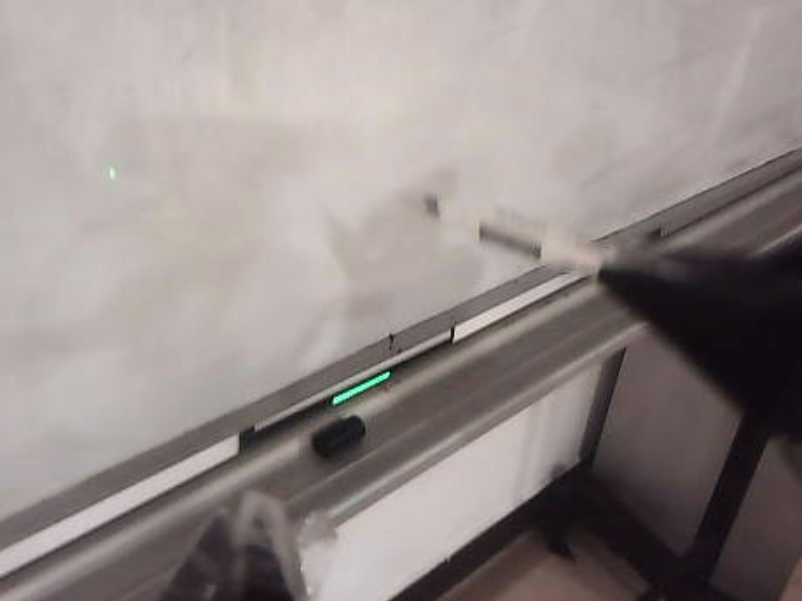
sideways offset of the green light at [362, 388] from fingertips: 1.6 inches to the right
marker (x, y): [523, 236]
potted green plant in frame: no
